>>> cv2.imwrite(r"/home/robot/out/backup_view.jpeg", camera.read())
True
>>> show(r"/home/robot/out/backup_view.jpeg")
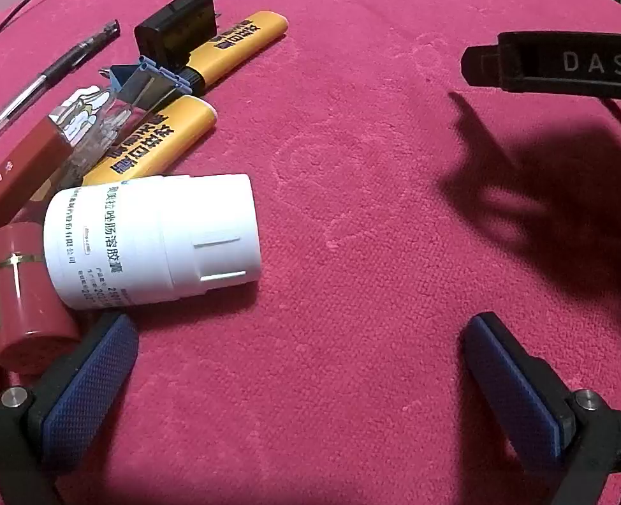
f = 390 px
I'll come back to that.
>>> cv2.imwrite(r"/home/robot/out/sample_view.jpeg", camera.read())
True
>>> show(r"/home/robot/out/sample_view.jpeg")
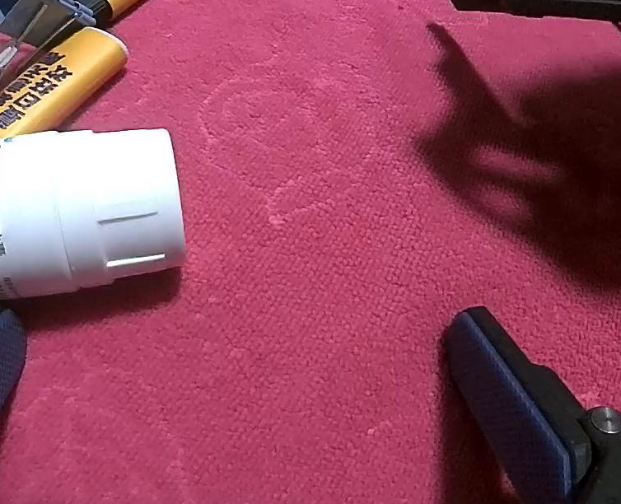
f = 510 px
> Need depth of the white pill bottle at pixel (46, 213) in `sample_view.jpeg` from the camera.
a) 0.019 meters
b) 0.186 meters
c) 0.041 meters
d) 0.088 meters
d)
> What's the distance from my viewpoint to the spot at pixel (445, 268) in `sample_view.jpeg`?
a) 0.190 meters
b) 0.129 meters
b)
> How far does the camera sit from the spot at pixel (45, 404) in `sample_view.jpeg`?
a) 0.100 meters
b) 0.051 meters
a)
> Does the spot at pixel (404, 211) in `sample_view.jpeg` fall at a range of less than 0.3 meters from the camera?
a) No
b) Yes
b)
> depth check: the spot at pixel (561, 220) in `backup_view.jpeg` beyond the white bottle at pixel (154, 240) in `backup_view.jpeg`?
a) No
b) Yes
b)
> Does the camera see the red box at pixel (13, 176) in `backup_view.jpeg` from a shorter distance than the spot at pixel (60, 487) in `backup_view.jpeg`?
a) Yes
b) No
b)
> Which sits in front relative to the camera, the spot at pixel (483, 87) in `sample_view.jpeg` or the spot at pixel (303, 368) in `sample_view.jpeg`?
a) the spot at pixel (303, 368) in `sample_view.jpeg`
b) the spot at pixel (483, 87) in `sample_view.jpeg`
a)
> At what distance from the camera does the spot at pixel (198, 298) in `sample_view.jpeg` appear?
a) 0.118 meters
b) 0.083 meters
a)
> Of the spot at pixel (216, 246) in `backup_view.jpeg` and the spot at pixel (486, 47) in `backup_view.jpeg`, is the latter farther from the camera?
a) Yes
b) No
a)
